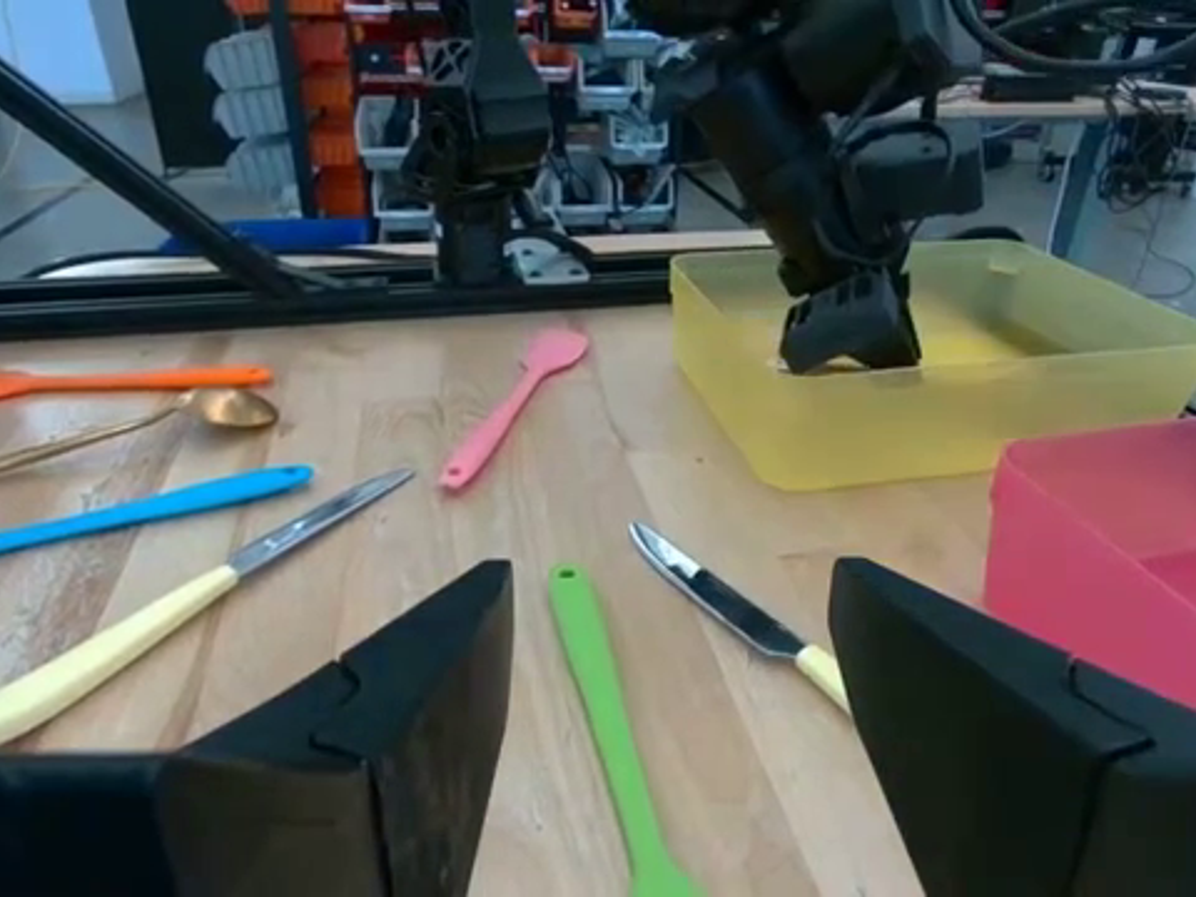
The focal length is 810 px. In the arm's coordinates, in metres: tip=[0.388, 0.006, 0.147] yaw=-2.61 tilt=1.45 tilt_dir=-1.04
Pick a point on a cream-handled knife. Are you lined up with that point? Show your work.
Cream-handled knife: pixel (756, 626)
Going straight down, the gripper lands: below the image
Offset right in the image ≈ 0.050 m
Offset up in the image ≈ 0.155 m
Image right, in the arm's axes = (cos(yaw), sin(yaw)) = (cos(-2.61), sin(-2.61)) = (-0.862, -0.507)
Image up, in the arm's axes = (-sin(yaw), cos(yaw)) = (0.507, -0.862)
Move = offset right × image right + offset up × image up = 0.050 × (-0.862, -0.507) + 0.155 × (0.507, -0.862) = (0.035, -0.159) m
Goal = tip + move = (0.388, 0.006) + (0.035, -0.159) = (0.423, -0.153) m
Length of the move = √(0.035² + (-0.159)²) = 0.163 m
Lined up (within 0.02 m)? 0.163 ≥ 0.02, so no
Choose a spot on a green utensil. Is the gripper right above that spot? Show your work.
Green utensil: pixel (574, 601)
Going straight down, the gripper lands: below the image
Offset right in the image ≈ -0.020 m
Offset up in the image ≈ 0.167 m
Image right, in the arm's axes = (cos(yaw), sin(yaw)) = (cos(-2.61), sin(-2.61)) = (-0.862, -0.507)
Image up, in the arm's axes = (-sin(yaw), cos(yaw)) = (0.507, -0.862)
Move = offset right × image right + offset up × image up = -0.020 × (-0.862, -0.507) + 0.167 × (0.507, -0.862) = (0.102, -0.134) m
Goal = tip + move = (0.388, 0.006) + (0.102, -0.134) = (0.490, -0.128) m
Length of the move = √(0.102² + (-0.134)²) = 0.168 m
Lined up (within 0.02 m)? 0.168 ≥ 0.02, so no
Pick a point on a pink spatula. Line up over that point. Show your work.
Pink spatula: pixel (556, 347)
Going straight down, the gripper lands: below the image
Offset right in the image ≈ -0.038 m
Offset up in the image ≈ 0.417 m
Image right, in the arm's axes = (cos(yaw), sin(yaw)) = (cos(-2.61), sin(-2.61)) = (-0.862, -0.507)
Image up, in the arm's axes = (-sin(yaw), cos(yaw)) = (0.507, -0.862)
Move = offset right × image right + offset up × image up = -0.038 × (-0.862, -0.507) + 0.417 × (0.507, -0.862) = (0.244, -0.340) m
Goal = tip + move = (0.388, 0.006) + (0.244, -0.340) = (0.632, -0.334) m
Length of the move = √(0.244² + (-0.340)²) = 0.418 m
Lined up to begin with (within 0.02 m)? 0.418 ≥ 0.02, so no
